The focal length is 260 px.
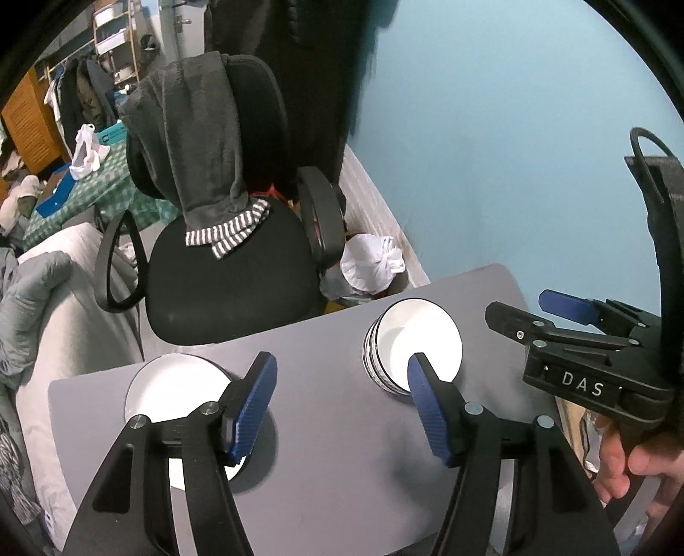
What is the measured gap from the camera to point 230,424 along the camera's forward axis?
73 mm

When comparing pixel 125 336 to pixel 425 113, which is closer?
pixel 425 113

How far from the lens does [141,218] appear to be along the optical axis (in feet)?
3.417

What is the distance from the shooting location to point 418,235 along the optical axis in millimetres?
713

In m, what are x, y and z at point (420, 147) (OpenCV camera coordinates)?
(0.195, -0.349, 0.564)

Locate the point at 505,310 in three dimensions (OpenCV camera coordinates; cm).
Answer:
(9.5, 1.3, 13.2)

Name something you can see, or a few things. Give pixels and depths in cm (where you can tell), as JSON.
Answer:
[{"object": "white bag", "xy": [372, 265], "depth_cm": 78.0}, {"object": "grey table", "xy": [334, 449], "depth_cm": 28.2}, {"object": "grey bed", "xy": [51, 300]}, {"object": "blue wall", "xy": [513, 128], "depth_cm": 31.2}, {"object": "black office chair", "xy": [231, 265], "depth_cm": 60.2}]

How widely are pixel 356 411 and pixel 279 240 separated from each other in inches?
18.65

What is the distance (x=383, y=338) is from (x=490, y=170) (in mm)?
375

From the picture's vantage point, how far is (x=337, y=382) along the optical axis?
12.62 inches

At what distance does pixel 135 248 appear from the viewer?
0.546 m

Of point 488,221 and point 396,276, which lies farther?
point 396,276

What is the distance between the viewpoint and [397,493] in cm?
26.2

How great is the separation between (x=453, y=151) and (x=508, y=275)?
0.927 feet

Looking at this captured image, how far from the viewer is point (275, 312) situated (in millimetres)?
581

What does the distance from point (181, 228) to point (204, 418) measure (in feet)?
2.364

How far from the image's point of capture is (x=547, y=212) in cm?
31.7

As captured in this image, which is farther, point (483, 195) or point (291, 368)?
point (483, 195)
